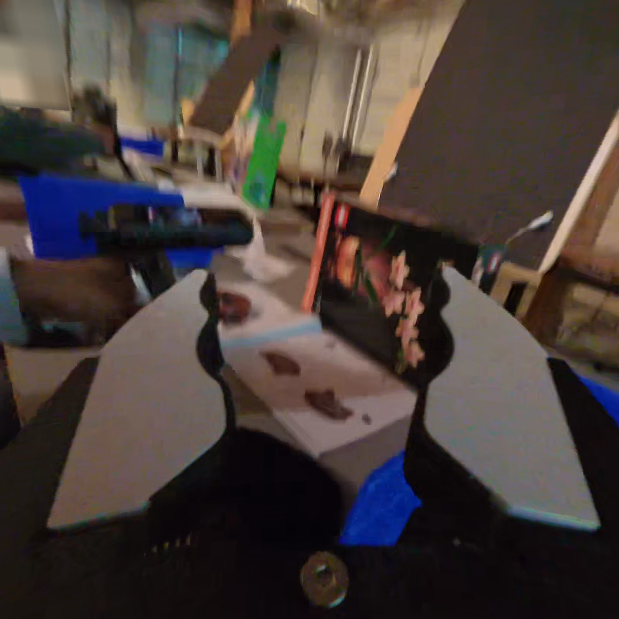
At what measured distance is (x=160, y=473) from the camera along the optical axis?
0.067 m

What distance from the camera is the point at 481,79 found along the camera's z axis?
559 millimetres

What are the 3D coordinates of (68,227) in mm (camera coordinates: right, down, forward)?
(-347, -121, 602)

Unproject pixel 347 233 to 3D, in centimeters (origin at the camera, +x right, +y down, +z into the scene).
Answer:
(5.6, -10.7, 56.1)

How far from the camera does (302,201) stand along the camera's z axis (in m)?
3.453

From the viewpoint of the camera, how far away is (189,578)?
0.167ft

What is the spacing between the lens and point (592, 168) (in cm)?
44.6

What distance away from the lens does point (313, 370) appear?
49.2cm

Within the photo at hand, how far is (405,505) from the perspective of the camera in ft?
0.700

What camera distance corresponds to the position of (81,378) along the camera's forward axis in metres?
0.086

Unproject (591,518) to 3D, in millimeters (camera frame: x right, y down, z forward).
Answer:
(42, 31, 58)

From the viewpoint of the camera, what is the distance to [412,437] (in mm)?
73
